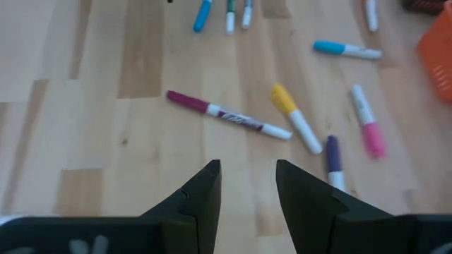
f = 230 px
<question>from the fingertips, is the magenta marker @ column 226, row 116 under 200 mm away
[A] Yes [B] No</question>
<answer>A</answer>
